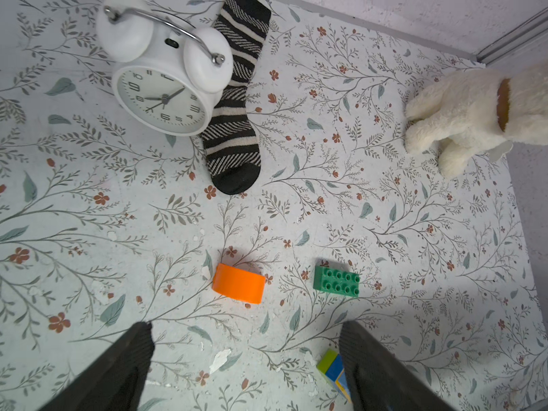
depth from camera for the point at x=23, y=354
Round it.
about 8 inches

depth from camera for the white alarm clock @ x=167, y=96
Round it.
about 9 inches

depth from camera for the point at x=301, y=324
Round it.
about 13 inches

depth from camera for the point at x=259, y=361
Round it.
about 12 inches

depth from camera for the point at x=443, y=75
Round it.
about 22 inches

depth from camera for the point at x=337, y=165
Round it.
about 15 inches

